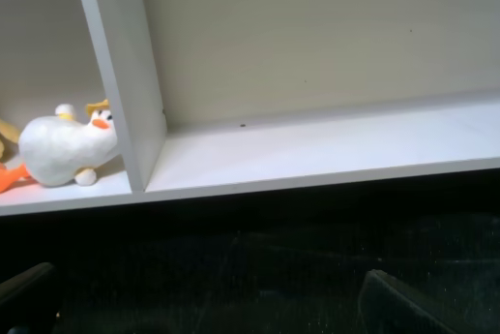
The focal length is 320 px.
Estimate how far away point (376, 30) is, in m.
0.411
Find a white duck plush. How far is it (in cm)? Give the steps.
Pixel: (67, 147)
Endpoints: (44, 117), (51, 185)
Size in pixels = sqrt((51 - 44)^2 + (185 - 117)^2) = 68 px
Physical size ≈ 7.4 cm
Depth = focal length * physical size / size in pixels = 320 * 7.4 / 68 = 34.8 cm
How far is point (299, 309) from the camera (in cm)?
27.8
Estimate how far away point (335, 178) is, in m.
0.306
